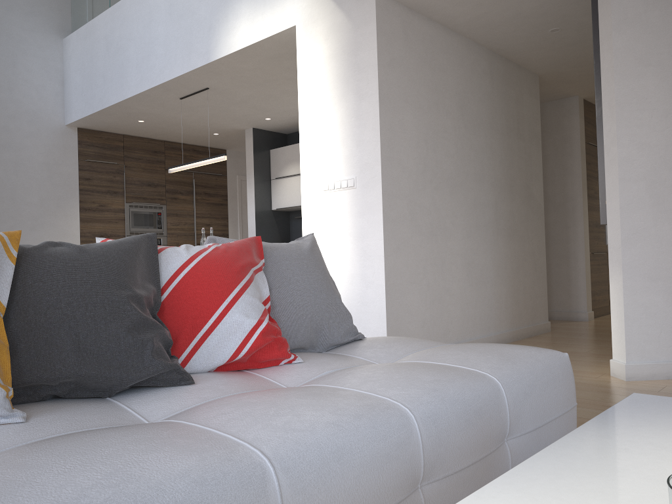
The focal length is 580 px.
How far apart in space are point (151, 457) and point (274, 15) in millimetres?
4134

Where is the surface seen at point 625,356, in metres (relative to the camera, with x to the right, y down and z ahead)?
(1.67, 0.60, 3.35)

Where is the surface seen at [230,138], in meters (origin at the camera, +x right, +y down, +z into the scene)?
(-1.47, -1.57, 8.07)

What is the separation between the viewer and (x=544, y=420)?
1725 mm

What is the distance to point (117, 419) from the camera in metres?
1.24

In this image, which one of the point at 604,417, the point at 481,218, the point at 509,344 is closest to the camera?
the point at 604,417

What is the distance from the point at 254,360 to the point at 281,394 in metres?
0.39

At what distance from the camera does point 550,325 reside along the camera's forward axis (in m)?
5.62

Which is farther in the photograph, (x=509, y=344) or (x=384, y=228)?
(x=384, y=228)

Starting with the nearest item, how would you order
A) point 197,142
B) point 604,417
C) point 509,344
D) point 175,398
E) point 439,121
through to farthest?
1. point 604,417
2. point 175,398
3. point 509,344
4. point 439,121
5. point 197,142

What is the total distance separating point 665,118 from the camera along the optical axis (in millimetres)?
3388

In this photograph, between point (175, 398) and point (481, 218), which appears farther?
point (481, 218)

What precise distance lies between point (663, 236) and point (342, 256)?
1.97m

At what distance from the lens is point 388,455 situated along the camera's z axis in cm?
119

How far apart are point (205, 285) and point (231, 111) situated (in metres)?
5.34

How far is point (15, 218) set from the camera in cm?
659

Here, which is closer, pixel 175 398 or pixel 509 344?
pixel 175 398

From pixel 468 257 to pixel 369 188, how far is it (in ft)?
3.85

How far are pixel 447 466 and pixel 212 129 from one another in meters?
6.75

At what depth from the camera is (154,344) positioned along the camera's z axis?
144 cm

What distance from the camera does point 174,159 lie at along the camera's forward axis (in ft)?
26.7

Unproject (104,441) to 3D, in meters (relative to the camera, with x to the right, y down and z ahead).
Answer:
(-0.40, 0.33, 1.00)

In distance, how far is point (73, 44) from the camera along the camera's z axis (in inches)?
270
